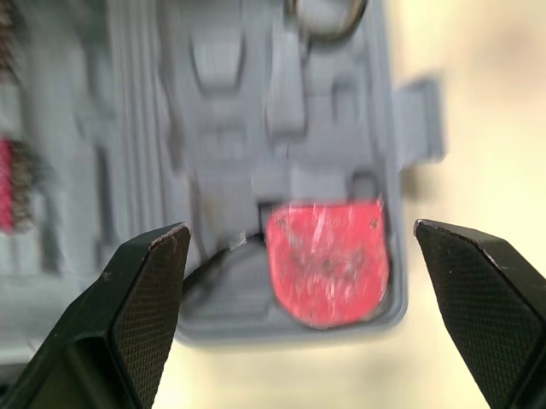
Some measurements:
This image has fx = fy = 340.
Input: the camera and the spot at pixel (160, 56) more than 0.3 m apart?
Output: no
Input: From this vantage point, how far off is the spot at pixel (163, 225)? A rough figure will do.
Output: That's 0.16 m.
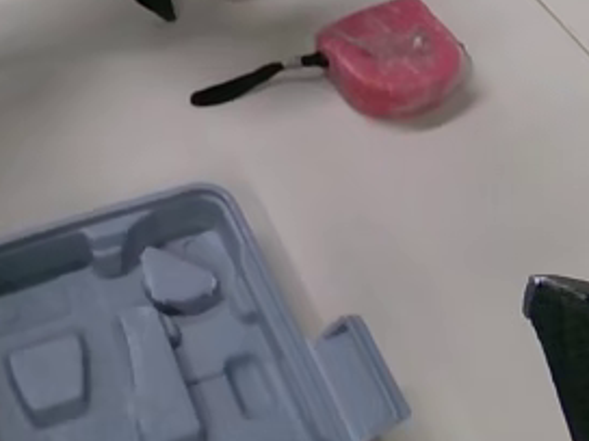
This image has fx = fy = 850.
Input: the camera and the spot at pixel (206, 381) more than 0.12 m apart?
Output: yes
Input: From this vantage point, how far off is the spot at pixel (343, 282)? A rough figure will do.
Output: That's 0.33 m.
